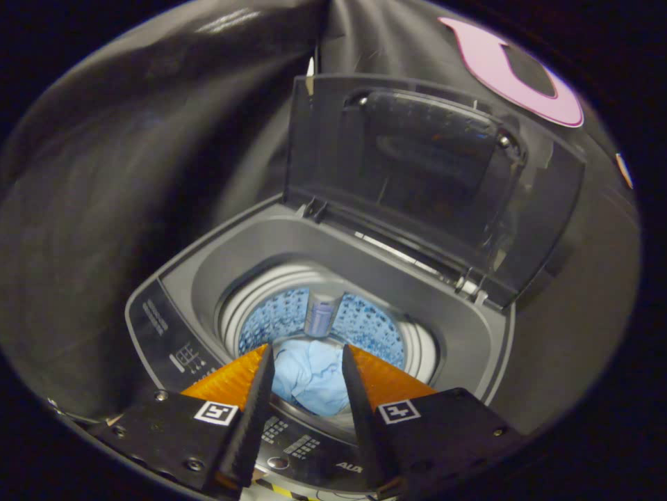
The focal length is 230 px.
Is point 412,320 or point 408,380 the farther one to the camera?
point 412,320

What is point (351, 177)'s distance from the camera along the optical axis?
0.25m

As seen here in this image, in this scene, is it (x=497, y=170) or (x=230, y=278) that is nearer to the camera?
(x=497, y=170)

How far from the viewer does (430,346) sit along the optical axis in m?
0.25

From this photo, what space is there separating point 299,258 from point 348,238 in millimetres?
79

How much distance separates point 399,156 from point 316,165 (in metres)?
0.10

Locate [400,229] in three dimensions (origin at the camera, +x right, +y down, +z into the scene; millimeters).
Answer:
(76, -27, 251)

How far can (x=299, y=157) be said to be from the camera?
0.27 metres

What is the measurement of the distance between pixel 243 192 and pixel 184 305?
262 millimetres

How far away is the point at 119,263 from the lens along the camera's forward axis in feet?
0.82

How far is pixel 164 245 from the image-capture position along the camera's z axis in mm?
313

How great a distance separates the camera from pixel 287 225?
0.28m

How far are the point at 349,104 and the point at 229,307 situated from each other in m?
0.30

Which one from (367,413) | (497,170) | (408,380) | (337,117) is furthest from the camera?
(337,117)

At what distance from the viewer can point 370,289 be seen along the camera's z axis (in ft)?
0.92

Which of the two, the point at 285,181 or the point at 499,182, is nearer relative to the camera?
the point at 499,182

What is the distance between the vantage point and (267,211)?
287mm

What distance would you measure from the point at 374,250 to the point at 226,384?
212 millimetres

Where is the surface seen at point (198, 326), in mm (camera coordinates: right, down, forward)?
(-125, 81, 174)

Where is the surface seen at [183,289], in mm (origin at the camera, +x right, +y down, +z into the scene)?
(-154, 45, 195)

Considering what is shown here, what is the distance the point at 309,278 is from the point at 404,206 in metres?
0.16

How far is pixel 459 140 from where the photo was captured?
159 millimetres

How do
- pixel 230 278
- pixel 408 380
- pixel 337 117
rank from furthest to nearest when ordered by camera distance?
pixel 230 278 > pixel 337 117 > pixel 408 380
